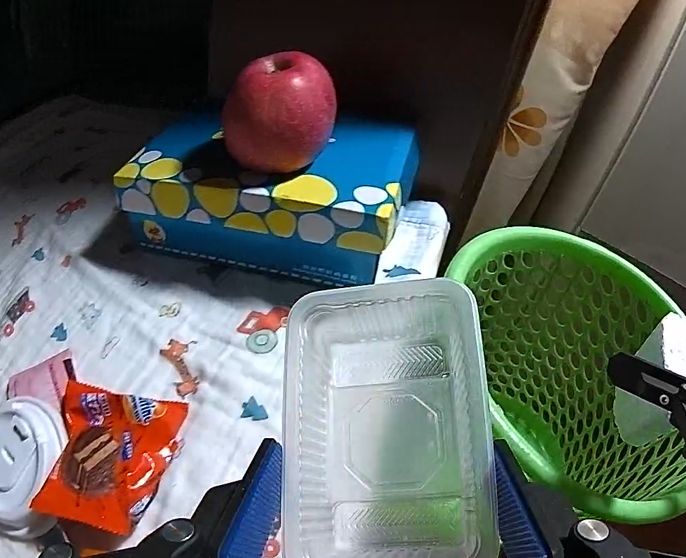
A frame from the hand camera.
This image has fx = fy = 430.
Prompt: Under 0.4 m from the camera, the red apple located at <280, 111>?
Response: yes

Prompt: How far off is the orange snack wrapper located at <108, 455> from whoever took this picture?
Response: ~0.202 m

Prompt: Which sits in front relative to the camera, the point at <346, 83> or the point at <585, 113>?
Response: the point at <346, 83>

Prompt: Depth estimate for the point at <635, 63>, please.
Response: ~0.502 m

Prompt: What's the depth to the blue tissue box located at <271, 200>?
Response: ~0.291 m

